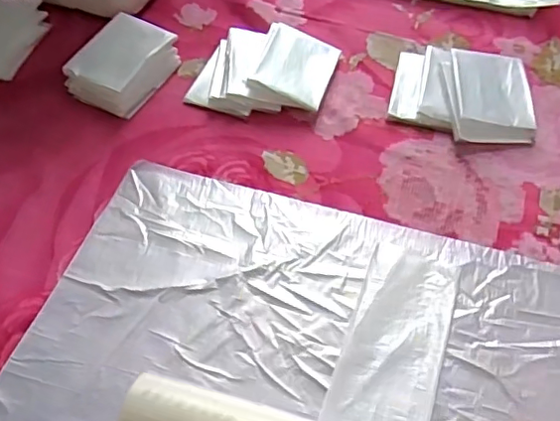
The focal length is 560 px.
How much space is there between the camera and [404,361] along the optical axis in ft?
1.157

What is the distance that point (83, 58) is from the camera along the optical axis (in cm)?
48.5

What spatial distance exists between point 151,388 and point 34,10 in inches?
16.16

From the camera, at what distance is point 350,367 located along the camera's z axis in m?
0.352

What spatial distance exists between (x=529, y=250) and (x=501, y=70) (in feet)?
0.542

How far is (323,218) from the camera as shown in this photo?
42.1 cm

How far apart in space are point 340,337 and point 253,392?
66mm

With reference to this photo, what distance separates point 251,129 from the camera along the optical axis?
18.68 inches

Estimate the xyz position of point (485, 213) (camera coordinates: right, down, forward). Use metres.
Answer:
(0.152, 0.003, 0.416)

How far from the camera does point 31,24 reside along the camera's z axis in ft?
1.771

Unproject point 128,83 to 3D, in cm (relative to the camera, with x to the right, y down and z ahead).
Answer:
(-12.8, -10.7, 47.6)

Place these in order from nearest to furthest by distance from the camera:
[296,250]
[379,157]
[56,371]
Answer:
[56,371], [296,250], [379,157]

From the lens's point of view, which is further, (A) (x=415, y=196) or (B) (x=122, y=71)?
(B) (x=122, y=71)

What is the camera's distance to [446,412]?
1.104ft

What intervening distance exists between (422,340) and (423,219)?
0.095 m

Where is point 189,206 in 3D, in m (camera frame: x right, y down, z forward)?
(-0.070, -0.003, 0.432)

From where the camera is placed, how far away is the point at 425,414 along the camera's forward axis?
336 millimetres

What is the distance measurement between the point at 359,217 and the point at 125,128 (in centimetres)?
21.5

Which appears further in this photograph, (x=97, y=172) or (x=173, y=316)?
(x=97, y=172)

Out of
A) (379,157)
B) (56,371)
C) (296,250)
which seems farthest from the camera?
(379,157)

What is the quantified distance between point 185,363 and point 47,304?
0.110 meters

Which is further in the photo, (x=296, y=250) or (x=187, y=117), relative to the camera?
(x=187, y=117)

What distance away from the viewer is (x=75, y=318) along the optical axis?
0.383 meters
